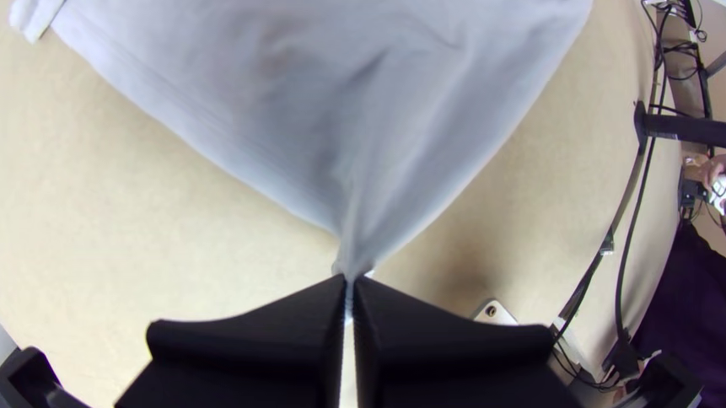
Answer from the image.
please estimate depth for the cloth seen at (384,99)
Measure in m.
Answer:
Approx. 0.137 m.
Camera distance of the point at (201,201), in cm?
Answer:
Approx. 12.5 cm.
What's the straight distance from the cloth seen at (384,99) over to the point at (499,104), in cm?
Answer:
Approx. 7.5 cm.
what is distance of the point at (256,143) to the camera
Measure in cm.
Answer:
Approx. 12.7 cm.
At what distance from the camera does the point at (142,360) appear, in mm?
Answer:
Approx. 126 mm.
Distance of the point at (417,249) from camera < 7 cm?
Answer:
No.
